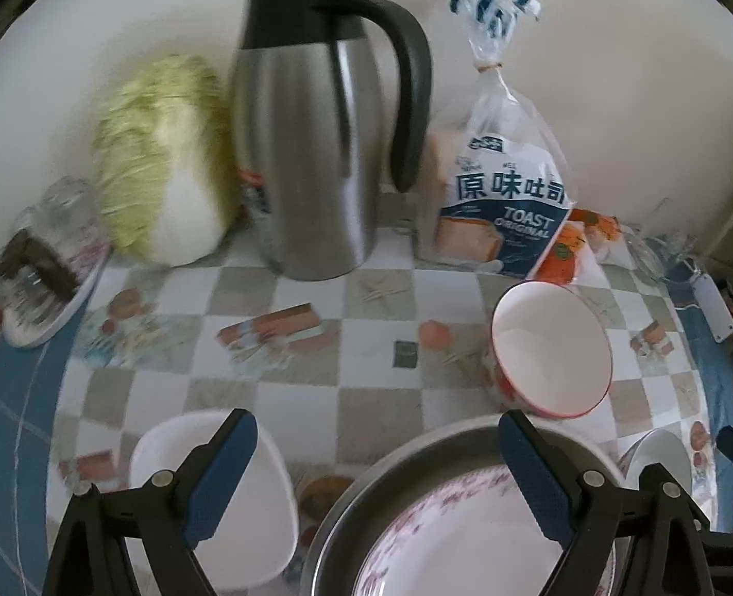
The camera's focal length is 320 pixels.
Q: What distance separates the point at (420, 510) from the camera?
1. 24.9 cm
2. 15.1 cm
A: 2
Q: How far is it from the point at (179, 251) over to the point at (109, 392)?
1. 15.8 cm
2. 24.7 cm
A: 1
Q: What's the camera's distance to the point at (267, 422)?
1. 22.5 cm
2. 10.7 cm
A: 1
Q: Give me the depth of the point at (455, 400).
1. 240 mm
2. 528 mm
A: 1
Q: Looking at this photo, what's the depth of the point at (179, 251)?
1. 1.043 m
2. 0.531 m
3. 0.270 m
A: 3
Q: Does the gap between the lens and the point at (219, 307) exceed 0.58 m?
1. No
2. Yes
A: 1
